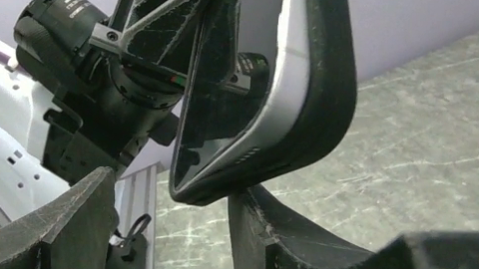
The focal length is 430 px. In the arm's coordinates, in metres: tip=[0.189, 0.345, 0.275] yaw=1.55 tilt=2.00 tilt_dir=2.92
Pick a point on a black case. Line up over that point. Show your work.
Black case: at (313, 136)
Going straight down, the gripper lands: below the image
Error right in the image: about 0.044 m
Error up in the image: about -0.049 m, ignoring height (the point only appears above the landing spot because of the viewpoint)
Image right, in the arm's axes = (cos(yaw), sin(yaw)) = (cos(1.55), sin(1.55)) = (0.021, 1.000)
Image up, in the arm's axes = (-sin(yaw), cos(yaw)) = (-1.000, 0.021)
Move = error right * image right + error up * image up = 0.044 * (0.021, 1.000) + (-0.049) * (-1.000, 0.021) = (0.050, 0.043) m
Goal = tip + move = (0.189, 0.345) + (0.050, 0.043) = (0.239, 0.388) m
Distance to move = sqrt(0.050^2 + 0.043^2) = 0.066 m
Lined up to begin with (within 0.02 m)? 0.066 >= 0.02, so no
